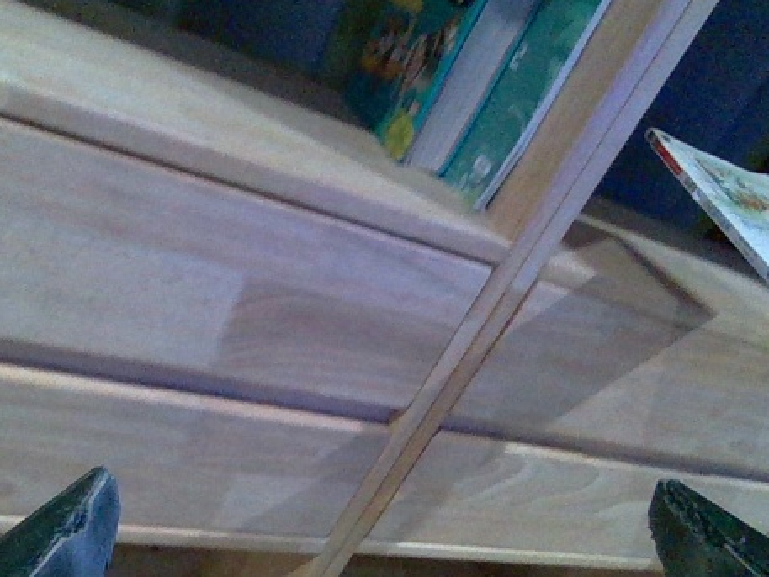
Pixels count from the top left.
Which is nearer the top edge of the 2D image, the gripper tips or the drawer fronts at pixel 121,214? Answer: The drawer fronts at pixel 121,214
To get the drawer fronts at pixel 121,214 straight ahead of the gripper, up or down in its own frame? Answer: Down
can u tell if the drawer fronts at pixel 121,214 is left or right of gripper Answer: Left
